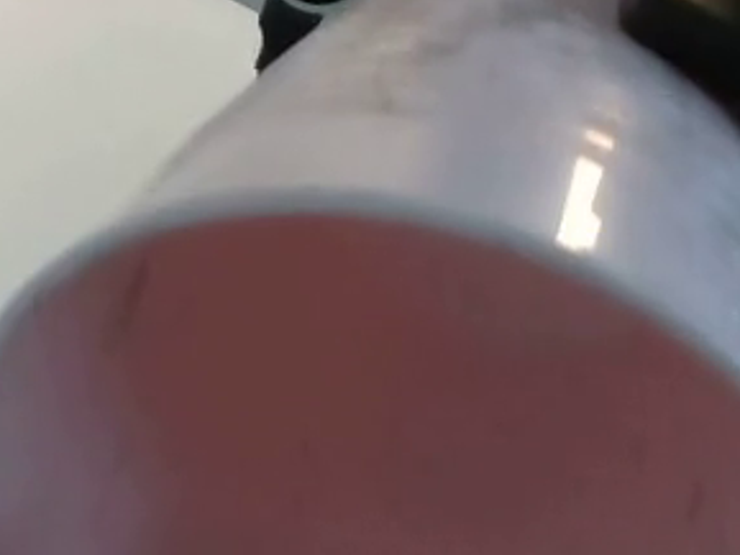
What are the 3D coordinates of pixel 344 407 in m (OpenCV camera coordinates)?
(-0.003, 0.017, 0.198)

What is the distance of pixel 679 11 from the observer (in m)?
0.18

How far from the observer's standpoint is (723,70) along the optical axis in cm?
18.8

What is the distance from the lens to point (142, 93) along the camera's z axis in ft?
2.89

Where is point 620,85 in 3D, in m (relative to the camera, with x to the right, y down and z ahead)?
(0.025, -0.020, 0.163)

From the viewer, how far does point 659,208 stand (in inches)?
5.54

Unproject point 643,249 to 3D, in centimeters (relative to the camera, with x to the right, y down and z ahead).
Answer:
(2.3, -0.2, 13.3)

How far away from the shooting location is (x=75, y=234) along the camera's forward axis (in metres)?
0.72

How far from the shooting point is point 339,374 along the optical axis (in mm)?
197

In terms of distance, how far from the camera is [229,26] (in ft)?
3.39

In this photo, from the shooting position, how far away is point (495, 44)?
0.17 meters

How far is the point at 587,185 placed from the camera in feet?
0.45

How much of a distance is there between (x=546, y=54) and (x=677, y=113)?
0.048 feet
